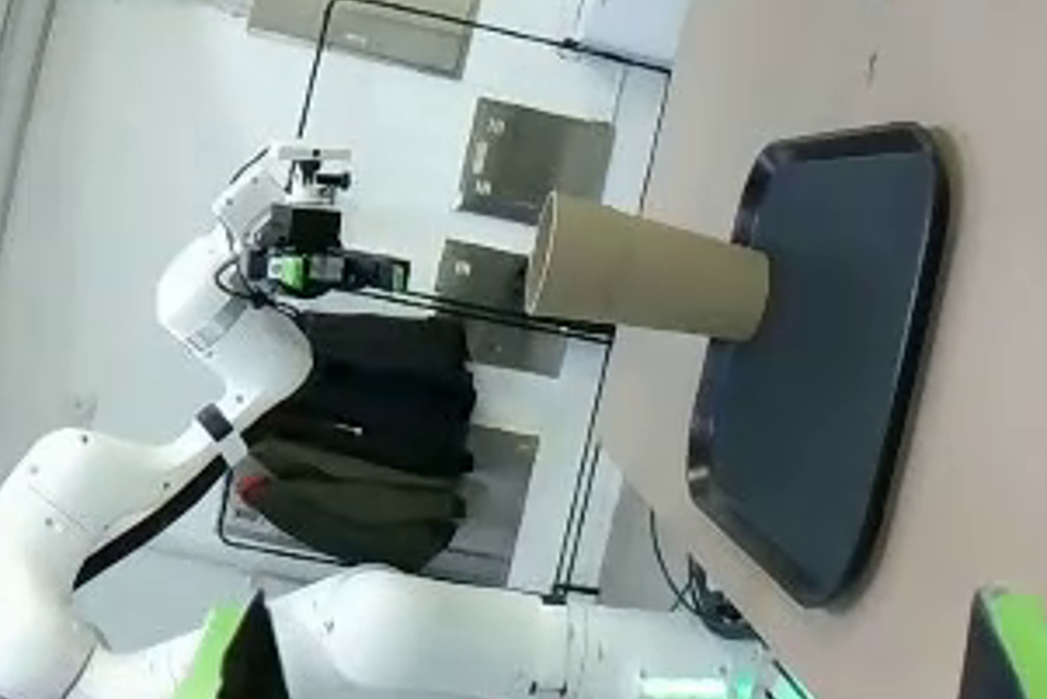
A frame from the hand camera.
Question: Could you tell me how long the tan cup located at (603, 266) is in the real world?
Answer: 165 mm

Question: Would you mind estimating how wide the tan cup located at (603, 266) is?
Answer: 70 mm

Question: Estimate how far from the lens the tan cup located at (603, 266) is.
Answer: 830 mm

